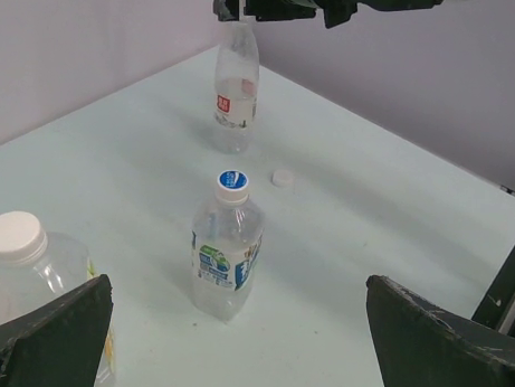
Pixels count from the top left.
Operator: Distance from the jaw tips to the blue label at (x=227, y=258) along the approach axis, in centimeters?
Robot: 17.4 centimeters from the fingertips.
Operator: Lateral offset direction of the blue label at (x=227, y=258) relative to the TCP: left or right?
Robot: Should be left.
